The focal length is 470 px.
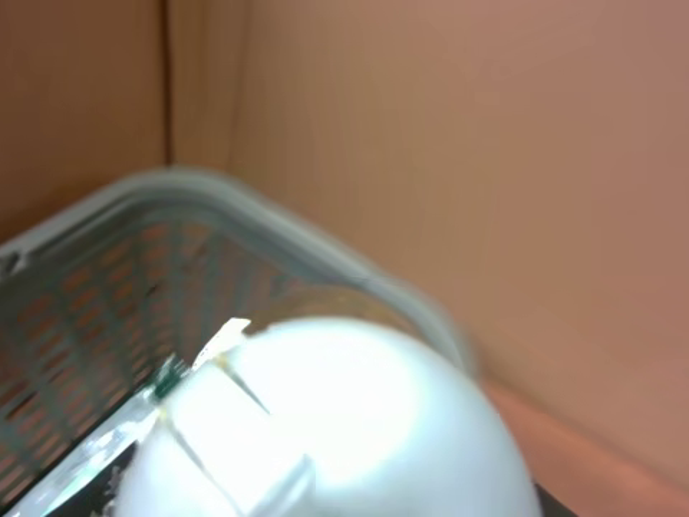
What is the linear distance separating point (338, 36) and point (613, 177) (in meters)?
0.292

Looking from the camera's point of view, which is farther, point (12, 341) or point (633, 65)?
point (633, 65)

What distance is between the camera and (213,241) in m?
0.386

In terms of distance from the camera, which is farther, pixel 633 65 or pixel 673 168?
pixel 673 168

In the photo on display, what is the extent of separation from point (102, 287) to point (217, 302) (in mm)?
107

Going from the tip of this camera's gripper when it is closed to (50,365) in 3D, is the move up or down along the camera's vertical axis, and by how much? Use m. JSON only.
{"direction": "down", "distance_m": 0.051}

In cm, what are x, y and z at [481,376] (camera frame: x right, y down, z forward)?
(19.3, 16.8, 67.2)

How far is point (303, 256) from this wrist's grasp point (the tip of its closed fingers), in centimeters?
26.1

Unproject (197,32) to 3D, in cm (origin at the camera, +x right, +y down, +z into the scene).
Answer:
(-14.5, -22.2, 44.7)

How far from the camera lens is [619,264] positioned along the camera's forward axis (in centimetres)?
48.5

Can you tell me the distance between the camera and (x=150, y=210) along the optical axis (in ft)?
1.174

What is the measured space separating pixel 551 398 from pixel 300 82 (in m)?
0.518

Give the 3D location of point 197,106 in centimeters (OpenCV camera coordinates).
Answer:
(-16.2, -16.6, 50.0)

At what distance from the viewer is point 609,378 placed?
576 mm

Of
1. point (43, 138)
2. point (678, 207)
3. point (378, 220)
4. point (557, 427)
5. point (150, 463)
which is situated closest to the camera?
point (150, 463)

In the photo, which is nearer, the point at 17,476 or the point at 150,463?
the point at 150,463

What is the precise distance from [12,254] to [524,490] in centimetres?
32.4

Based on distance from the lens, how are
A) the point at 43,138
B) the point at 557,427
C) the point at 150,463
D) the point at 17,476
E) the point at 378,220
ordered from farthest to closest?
the point at 557,427, the point at 378,220, the point at 17,476, the point at 43,138, the point at 150,463

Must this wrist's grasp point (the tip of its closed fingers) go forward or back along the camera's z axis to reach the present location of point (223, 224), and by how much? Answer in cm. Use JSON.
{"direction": "forward", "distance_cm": 27.5}

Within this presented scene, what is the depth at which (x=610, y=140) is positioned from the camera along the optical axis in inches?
16.28

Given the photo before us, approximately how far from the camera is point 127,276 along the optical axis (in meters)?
0.378

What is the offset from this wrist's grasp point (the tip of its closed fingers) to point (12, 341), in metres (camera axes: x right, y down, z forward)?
(-0.223, 0.023, 0.211)

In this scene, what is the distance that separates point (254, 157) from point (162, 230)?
0.264 meters

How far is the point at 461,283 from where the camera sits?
23.28 inches

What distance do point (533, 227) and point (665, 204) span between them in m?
0.115

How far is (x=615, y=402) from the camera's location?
593 millimetres

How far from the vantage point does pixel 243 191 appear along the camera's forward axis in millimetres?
364
